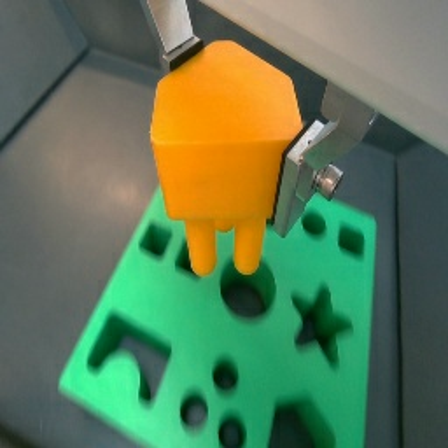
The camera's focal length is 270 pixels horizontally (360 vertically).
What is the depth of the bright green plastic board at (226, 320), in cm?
23.7
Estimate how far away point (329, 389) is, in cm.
21.8
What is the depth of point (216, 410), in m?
0.21
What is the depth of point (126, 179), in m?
0.36
